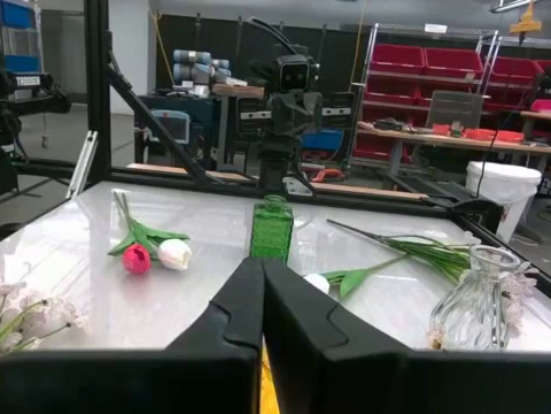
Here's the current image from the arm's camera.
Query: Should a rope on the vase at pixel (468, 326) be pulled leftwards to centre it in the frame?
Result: yes
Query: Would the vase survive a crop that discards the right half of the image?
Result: no
